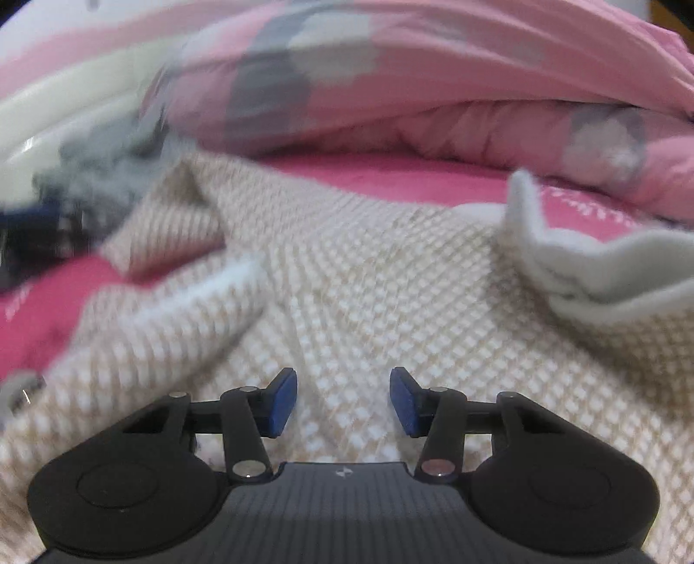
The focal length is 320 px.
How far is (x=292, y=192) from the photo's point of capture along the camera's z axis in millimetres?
327

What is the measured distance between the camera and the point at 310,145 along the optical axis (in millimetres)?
479

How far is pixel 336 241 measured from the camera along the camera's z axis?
0.925 feet

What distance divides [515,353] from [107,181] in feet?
1.572

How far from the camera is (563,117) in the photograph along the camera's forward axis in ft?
1.028

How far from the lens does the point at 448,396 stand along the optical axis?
0.094 m

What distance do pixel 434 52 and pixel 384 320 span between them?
32.5 cm

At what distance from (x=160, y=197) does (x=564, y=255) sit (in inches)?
13.44

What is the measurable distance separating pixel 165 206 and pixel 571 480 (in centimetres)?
35.1

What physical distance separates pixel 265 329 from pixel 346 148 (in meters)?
0.383

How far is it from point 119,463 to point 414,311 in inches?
7.60

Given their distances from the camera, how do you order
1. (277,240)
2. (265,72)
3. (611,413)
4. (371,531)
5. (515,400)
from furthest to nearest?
1. (265,72)
2. (277,240)
3. (611,413)
4. (515,400)
5. (371,531)

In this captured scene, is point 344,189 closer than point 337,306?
No

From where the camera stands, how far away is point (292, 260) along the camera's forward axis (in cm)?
26.1

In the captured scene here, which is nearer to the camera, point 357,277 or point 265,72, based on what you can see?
point 357,277

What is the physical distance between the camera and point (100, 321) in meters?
0.199

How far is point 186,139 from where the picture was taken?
1.523 ft

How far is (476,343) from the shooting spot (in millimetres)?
191

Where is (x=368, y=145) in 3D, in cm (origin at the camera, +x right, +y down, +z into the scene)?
(3.8, -24.3, 47.4)

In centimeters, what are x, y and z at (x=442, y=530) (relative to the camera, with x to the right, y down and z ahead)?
(1.6, 3.8, 4.2)

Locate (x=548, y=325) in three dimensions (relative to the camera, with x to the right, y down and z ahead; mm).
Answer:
(136, 18, 186)

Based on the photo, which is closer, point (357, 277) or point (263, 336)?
point (263, 336)

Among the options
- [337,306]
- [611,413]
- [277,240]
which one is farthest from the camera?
[277,240]
